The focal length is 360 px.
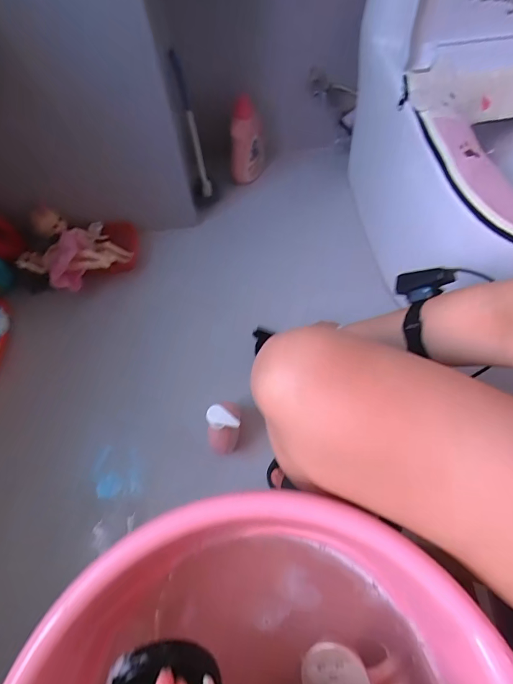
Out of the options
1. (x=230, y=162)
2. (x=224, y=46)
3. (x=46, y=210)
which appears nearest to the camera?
(x=224, y=46)

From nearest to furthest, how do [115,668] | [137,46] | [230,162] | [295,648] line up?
[115,668]
[295,648]
[137,46]
[230,162]

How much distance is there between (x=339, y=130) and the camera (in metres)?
1.13

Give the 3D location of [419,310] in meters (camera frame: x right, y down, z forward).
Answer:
(0.212, -0.042, 0.475)

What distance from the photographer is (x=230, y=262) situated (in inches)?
50.94

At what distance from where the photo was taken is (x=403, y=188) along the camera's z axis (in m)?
0.96

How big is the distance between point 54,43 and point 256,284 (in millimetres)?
876

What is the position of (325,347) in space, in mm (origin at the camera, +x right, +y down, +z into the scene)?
(61, 5, 321)

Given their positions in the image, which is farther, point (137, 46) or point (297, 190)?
point (297, 190)

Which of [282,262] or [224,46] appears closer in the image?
[224,46]

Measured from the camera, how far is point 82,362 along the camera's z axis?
1.13m

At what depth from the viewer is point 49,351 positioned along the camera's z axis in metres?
1.06

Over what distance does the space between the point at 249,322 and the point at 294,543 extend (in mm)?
1023

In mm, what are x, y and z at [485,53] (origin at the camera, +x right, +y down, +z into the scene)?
(445, -561, 709)

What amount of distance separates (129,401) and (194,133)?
2.772 feet

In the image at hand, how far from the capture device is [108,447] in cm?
118.5

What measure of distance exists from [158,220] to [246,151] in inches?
13.15

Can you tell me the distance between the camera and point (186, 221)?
1.08m

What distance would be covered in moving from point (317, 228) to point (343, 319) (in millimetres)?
363

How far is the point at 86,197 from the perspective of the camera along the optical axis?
92.4cm

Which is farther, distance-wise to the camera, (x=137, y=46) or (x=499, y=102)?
(x=499, y=102)

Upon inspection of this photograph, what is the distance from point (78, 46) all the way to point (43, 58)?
0.08m

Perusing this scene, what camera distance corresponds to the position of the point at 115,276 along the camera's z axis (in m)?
1.10
